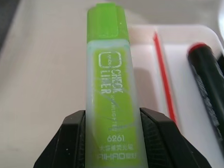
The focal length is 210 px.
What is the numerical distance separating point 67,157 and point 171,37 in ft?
0.526

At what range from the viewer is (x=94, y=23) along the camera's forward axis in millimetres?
125

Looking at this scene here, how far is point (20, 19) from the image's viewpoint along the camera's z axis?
8.28 inches

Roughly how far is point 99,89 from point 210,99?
9.7cm

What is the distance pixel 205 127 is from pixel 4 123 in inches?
5.71

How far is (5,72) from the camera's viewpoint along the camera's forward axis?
0.169 m

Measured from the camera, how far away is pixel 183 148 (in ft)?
0.214

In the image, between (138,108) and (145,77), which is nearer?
(138,108)

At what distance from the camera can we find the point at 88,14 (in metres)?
0.133

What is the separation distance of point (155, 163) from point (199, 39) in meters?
0.154

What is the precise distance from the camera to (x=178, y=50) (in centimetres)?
18.7

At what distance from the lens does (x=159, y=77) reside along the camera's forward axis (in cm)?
17.0

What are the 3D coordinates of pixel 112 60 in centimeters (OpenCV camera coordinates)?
(0.0, -1.2, 10.6)

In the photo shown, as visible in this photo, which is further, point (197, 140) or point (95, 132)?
point (197, 140)

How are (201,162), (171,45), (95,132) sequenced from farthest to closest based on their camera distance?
(171,45)
(95,132)
(201,162)

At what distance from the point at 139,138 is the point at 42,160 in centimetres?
3.9

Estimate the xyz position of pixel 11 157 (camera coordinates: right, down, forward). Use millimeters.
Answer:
(-67, 49, 127)

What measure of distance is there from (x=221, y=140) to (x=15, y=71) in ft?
0.547

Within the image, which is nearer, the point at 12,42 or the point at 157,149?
the point at 157,149

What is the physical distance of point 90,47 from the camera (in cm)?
11.4

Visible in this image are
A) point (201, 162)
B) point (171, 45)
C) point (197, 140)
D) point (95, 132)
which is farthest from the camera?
point (171, 45)

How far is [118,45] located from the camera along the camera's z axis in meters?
0.113

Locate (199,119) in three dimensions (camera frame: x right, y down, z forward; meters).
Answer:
(0.063, 0.026, 0.150)
